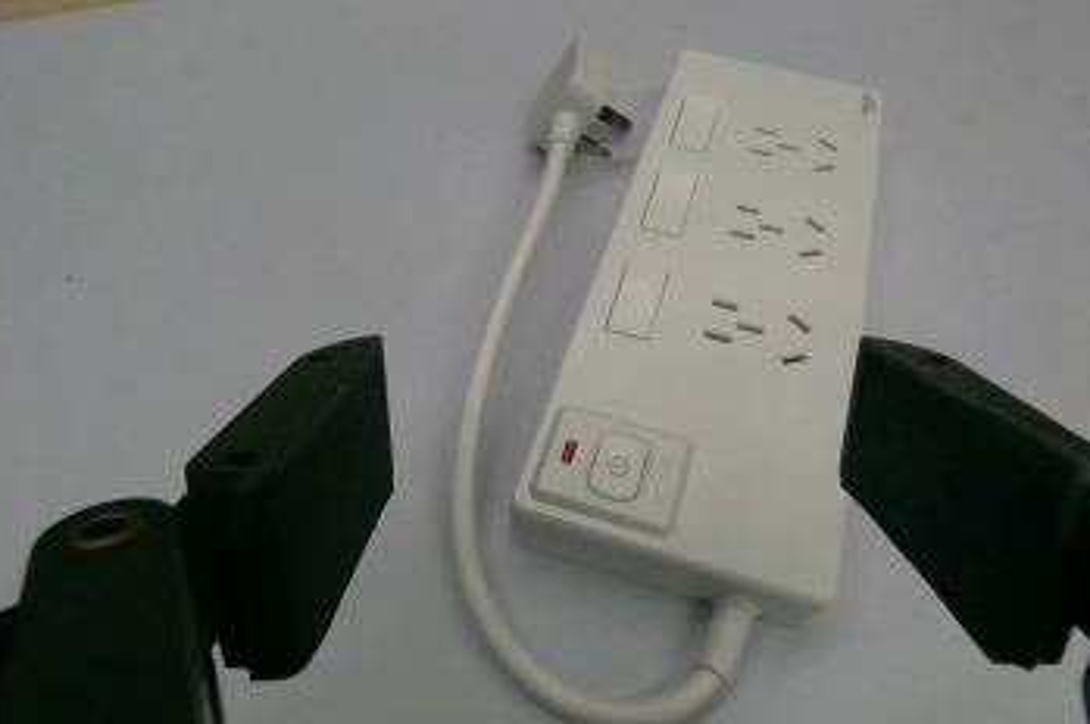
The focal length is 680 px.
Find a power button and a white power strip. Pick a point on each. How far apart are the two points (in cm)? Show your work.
Power button: pixel (623, 450), depth: about 18.2 cm
White power strip: pixel (682, 491), depth: about 17.9 cm
Gap across the image: about 1.9 cm
Depth gap = 18.2 - 17.9 = 0.3 cm
Total distance = sqrt(gap across the image^2 + depth gap^2) = sqrt(1.9^2 + 0.3^2) = 1.9 cm
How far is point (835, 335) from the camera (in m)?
0.209
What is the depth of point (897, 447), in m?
0.094
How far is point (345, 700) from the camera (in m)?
0.172
